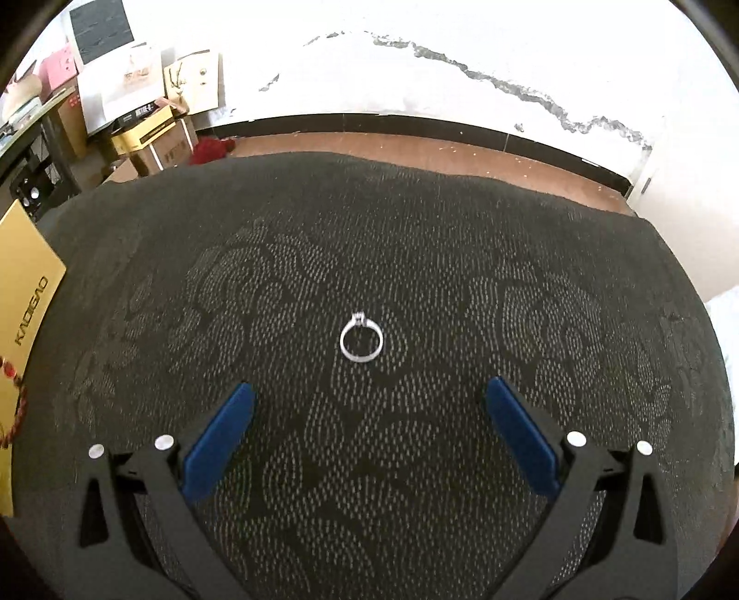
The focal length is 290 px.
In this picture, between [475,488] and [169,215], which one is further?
[169,215]

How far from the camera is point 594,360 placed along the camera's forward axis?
112 mm

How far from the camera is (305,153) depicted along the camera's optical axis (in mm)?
221

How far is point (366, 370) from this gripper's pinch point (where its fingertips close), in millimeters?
17

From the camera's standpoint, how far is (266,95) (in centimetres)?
105.2

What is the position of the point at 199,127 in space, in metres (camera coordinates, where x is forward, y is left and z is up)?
(1.194, 1.013, 1.035)

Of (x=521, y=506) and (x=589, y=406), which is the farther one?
(x=589, y=406)

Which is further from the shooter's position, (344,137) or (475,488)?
(344,137)

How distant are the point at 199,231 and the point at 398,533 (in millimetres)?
206

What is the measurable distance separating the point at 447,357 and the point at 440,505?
63 mm

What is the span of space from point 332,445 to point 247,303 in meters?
0.08

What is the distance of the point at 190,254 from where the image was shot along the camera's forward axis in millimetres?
154

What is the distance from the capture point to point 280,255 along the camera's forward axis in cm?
15.0

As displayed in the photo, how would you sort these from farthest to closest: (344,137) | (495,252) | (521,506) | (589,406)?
(344,137)
(495,252)
(589,406)
(521,506)

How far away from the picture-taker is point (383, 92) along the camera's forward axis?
1010 millimetres

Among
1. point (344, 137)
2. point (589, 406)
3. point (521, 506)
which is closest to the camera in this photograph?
point (521, 506)

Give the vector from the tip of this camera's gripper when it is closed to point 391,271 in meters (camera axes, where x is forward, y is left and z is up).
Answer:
(0.014, -0.009, 0.052)

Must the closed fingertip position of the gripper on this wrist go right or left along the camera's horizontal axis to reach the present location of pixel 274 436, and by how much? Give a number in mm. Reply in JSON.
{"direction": "left", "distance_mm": 40}

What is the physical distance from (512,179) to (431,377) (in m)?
1.16

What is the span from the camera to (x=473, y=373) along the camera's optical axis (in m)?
0.11

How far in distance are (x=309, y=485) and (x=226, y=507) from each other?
3.8 centimetres

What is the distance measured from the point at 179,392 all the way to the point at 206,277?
0.07 meters

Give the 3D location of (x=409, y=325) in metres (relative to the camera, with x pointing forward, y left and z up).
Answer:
(0.126, -0.017, -0.010)

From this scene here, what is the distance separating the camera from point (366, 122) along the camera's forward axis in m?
1.14

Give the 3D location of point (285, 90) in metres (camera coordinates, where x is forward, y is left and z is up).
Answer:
(1.031, 0.415, 1.025)

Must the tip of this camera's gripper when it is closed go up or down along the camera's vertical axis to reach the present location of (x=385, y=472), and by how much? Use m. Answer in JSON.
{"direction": "down", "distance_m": 0.027}

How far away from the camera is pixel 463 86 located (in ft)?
3.00
